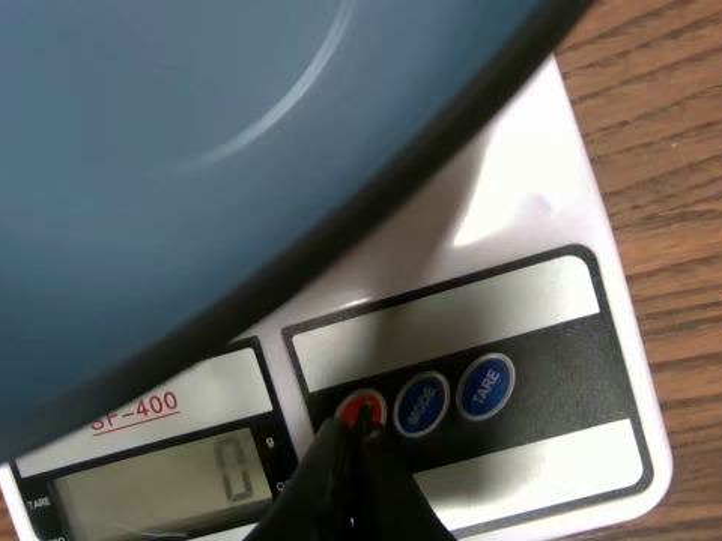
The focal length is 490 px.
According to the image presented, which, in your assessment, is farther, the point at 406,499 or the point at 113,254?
the point at 113,254

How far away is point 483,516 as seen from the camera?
10.7cm

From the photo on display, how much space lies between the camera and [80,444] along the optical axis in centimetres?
11.4

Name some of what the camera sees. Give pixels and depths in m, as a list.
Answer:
- red button (361, 409): 0.107 m
- display (163, 483): 0.112 m

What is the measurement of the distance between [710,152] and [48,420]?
170 millimetres

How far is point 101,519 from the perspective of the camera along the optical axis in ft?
0.376

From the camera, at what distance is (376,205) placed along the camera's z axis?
0.103m

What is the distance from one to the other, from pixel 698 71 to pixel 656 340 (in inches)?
2.65

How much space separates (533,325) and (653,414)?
3.1 cm

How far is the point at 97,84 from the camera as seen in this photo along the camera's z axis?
0.376 feet

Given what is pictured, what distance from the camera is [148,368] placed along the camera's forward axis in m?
0.109

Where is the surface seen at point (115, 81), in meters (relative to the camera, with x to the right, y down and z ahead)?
(-0.058, -0.045, 0.114)

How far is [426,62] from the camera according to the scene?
10.7 cm

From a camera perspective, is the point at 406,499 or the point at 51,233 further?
the point at 51,233

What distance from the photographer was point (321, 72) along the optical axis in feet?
0.358

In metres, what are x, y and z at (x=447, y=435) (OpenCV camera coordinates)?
(0.019, 0.036, 0.106)
